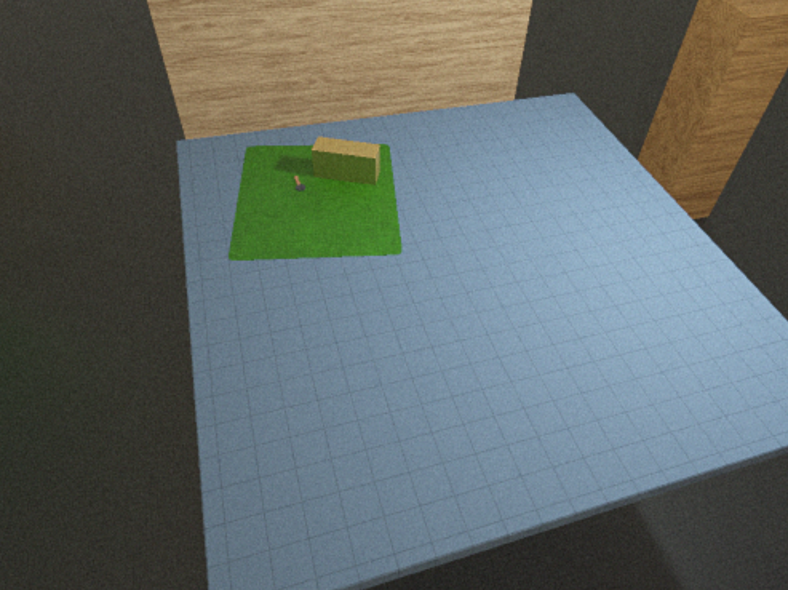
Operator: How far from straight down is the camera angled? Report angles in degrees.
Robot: Roughly 42°.
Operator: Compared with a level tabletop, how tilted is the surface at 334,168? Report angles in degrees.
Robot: Roughly 90°.
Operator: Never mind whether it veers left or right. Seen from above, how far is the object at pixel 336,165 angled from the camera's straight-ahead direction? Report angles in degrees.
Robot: Roughly 81°.
